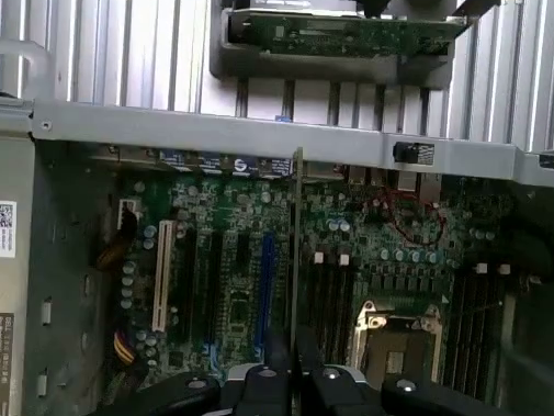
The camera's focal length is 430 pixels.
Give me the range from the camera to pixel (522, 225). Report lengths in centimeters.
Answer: Close to 36.6 centimeters.
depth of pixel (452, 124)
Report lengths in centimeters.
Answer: Roughly 38.8 centimeters from the viewpoint.
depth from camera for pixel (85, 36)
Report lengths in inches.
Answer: I'd say 13.5 inches.
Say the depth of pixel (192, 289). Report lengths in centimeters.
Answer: Somewhere near 34.5 centimeters.
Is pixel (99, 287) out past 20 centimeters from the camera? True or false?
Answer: true
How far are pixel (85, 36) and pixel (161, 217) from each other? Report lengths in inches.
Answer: Roughly 6.3 inches in a straight line.
